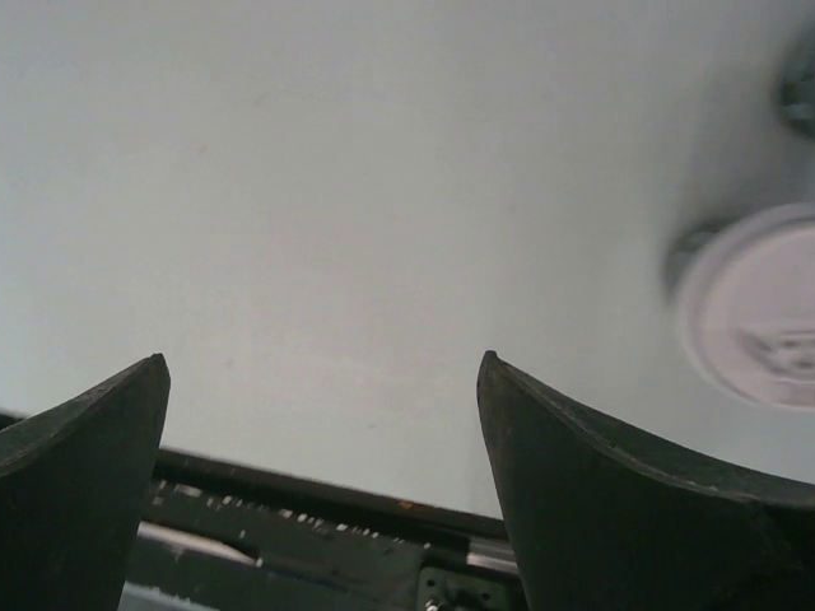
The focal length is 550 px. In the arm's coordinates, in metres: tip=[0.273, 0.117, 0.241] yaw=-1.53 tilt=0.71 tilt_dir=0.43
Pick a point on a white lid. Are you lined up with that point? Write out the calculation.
White lid: pixel (769, 287)
Spot straight below the gripper: (431, 251)
Error right in the picture ~ 0.150 m
Error up in the picture ~ 0.007 m, after correcting for the viewing angle (in raw pixels, the point is below the landing spot)
Picture right, in the arm's axes = (cos(yaw), sin(yaw)) = (cos(-1.53), sin(-1.53)) = (0.041, -0.999)
Picture up, in the arm's axes = (-sin(yaw), cos(yaw)) = (0.999, 0.041)
Move = error right * picture right + error up * picture up = 0.150 * (0.041, -0.999) + 0.007 * (0.999, 0.041) = (0.013, -0.150) m
Target = tip + move = (0.273, 0.117) + (0.013, -0.150) = (0.286, -0.033) m
Distance to move = sqrt(0.013**2 + (-0.150)**2) = 0.151 m
Lined up (within 0.02 m)? 0.151 >= 0.02, so no
